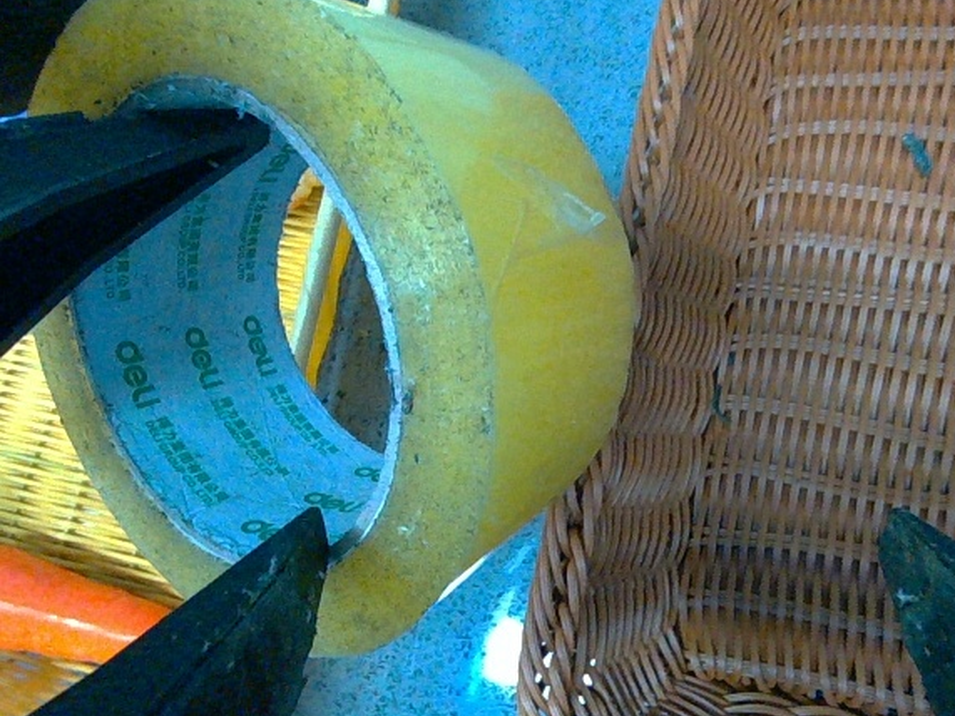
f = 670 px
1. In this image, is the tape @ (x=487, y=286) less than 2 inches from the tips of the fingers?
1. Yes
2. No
1
